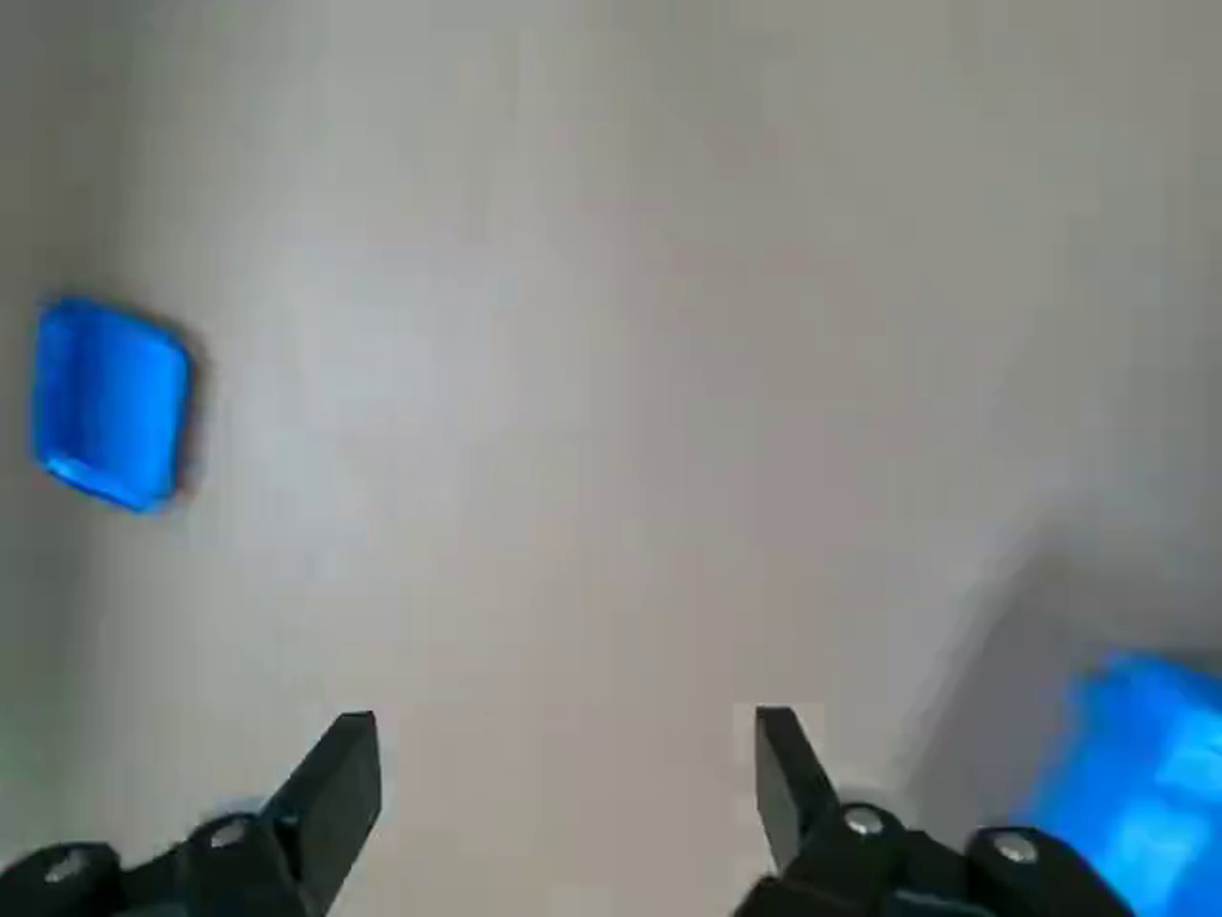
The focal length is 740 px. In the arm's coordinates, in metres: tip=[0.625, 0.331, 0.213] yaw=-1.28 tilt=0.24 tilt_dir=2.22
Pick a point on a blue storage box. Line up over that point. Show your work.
Blue storage box: pixel (111, 373)
Spot straight below the gripper: (693, 491)
Gap right in the picture: about -0.316 m
Gap up in the picture: about 0.053 m
Picture right, in the arm's axes = (cos(yaw), sin(yaw)) = (cos(-1.28), sin(-1.28)) = (0.287, -0.958)
Picture up, in the arm's axes = (-sin(yaw), cos(yaw)) = (0.958, 0.287)
Move = gap right * picture right + gap up * picture up = -0.316 * (0.287, -0.958) + 0.053 * (0.958, 0.287) = (-0.040, 0.318) m
Goal = tip + move = (0.625, 0.331) + (-0.040, 0.318) = (0.585, 0.649) m
Length of the move = sqrt((-0.040)^2 + 0.318^2) = 0.321 m
Lined up to begin with (within 0.02 m)? 0.321 >= 0.02, so no
